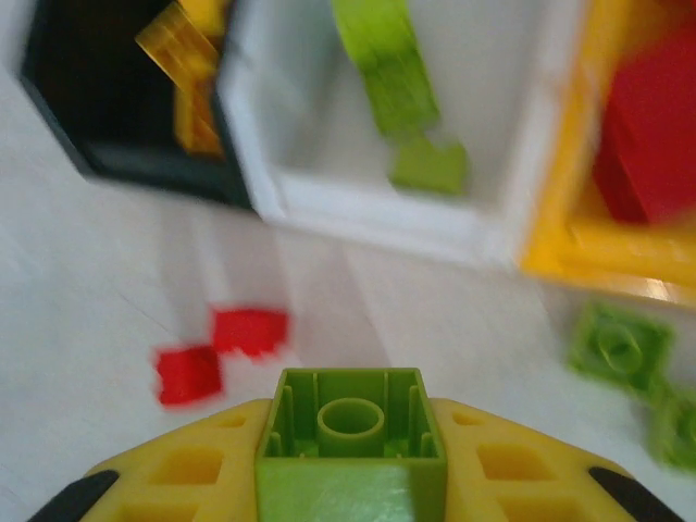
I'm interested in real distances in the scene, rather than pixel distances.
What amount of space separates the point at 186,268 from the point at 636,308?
238 millimetres

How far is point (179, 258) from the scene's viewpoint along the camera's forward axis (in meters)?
0.26

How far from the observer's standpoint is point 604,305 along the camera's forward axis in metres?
0.17

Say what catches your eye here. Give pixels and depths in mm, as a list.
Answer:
- lime green lego [350, 450]: 79 mm
- white container [370, 212]: 187 mm

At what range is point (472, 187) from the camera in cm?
21.1

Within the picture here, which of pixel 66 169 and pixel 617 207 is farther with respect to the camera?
pixel 66 169

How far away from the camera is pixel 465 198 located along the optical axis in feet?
0.69

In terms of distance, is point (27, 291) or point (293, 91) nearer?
point (293, 91)

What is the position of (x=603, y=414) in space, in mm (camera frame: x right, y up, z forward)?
(117, -68, 190)

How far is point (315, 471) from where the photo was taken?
67 mm

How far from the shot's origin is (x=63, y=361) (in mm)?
283

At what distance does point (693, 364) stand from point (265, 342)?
189mm

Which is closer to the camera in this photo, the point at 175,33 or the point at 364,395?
the point at 364,395

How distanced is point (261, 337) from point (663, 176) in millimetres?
180

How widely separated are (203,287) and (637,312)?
0.23 m

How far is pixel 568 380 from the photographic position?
7.68 inches

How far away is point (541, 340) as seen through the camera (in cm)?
19.9

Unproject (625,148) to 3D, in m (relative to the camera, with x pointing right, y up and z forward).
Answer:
(0.109, 0.044, 0.163)
